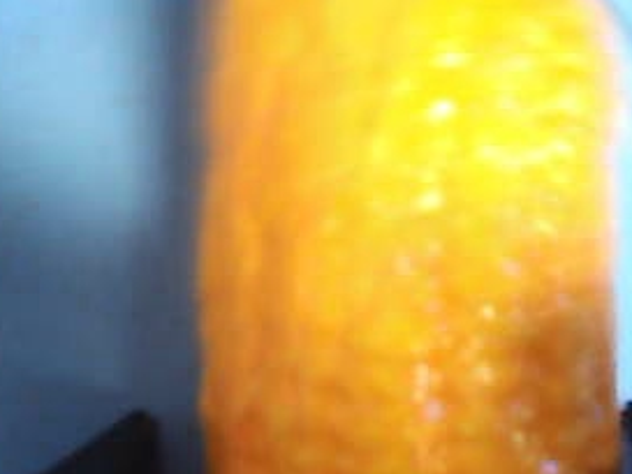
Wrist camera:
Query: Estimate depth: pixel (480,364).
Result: ~11 cm.
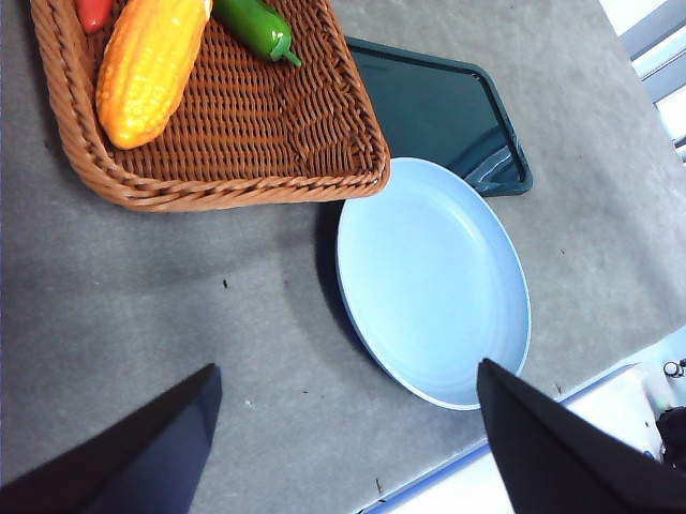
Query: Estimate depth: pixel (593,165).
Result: ~67 cm.
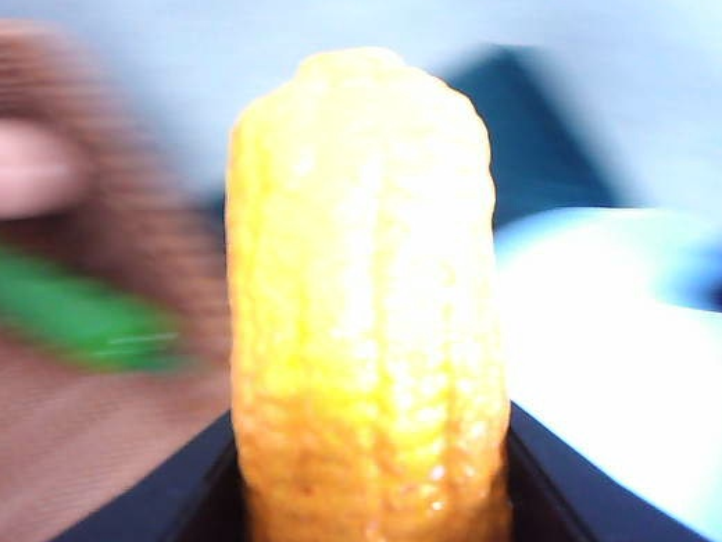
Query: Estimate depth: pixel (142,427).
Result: ~29 cm.
